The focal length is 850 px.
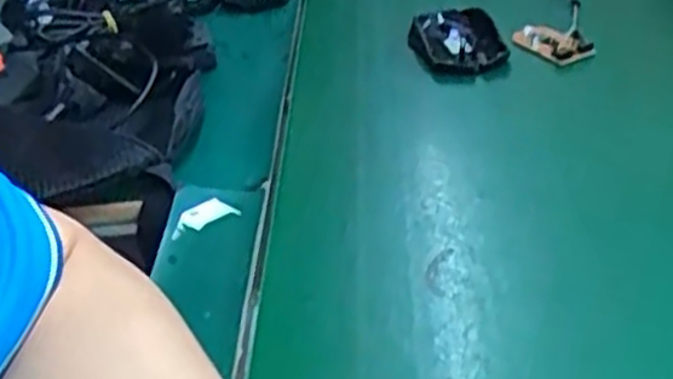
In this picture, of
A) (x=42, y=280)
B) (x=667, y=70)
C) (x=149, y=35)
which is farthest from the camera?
(x=667, y=70)

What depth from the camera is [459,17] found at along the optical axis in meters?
0.718

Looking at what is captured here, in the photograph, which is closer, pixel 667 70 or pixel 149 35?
pixel 149 35

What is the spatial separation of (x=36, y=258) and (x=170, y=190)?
193 mm

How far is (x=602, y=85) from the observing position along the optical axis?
645 mm

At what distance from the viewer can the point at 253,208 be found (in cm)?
50.8

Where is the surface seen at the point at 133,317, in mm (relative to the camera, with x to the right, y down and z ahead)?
(-76, 49, 339)

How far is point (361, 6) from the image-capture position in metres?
0.811

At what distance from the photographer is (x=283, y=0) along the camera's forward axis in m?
0.786

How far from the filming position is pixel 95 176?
1.798 feet

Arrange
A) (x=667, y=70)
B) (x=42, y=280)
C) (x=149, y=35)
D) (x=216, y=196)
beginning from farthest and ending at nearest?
(x=667, y=70)
(x=149, y=35)
(x=216, y=196)
(x=42, y=280)

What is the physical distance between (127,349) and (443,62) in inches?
16.03

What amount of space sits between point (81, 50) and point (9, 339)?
36.9 centimetres

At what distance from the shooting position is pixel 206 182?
1.754 feet

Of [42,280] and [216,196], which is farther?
[216,196]

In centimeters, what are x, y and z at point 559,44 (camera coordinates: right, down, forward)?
(17.6, -11.5, 65.6)

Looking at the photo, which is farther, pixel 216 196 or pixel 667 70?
pixel 667 70

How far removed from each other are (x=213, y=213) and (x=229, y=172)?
5.1 centimetres

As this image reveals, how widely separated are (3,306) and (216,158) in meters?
0.269

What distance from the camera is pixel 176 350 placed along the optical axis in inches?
13.08

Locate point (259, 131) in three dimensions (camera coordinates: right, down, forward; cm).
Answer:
(-5.2, -4.0, 59.8)

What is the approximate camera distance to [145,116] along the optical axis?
61.2cm

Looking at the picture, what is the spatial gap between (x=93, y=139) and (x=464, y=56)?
0.284m
